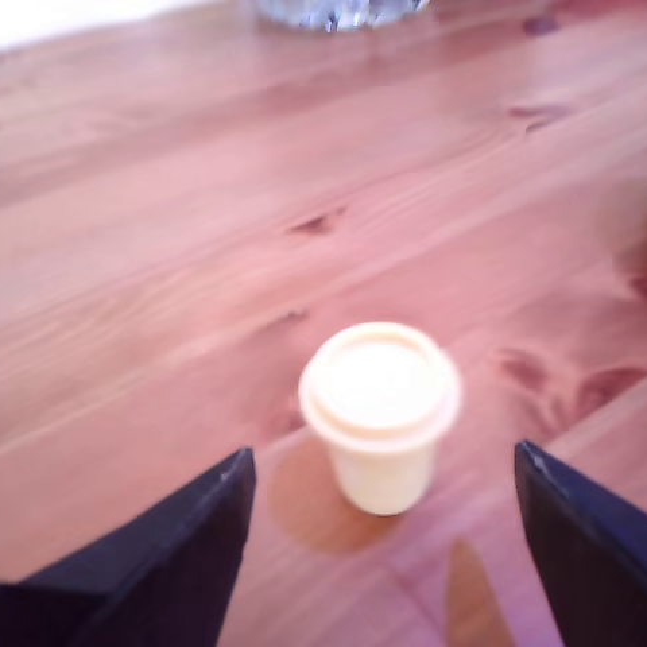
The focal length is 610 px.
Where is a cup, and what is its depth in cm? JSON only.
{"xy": [378, 387], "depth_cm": 13.7}
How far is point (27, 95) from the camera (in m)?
0.375
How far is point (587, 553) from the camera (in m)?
0.092
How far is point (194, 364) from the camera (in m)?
0.203
